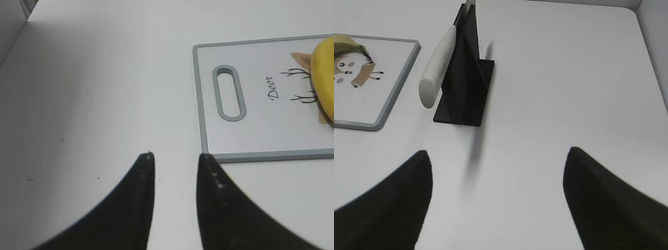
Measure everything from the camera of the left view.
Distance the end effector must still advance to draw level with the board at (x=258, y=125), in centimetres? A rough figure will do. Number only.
26

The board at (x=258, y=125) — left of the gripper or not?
No.

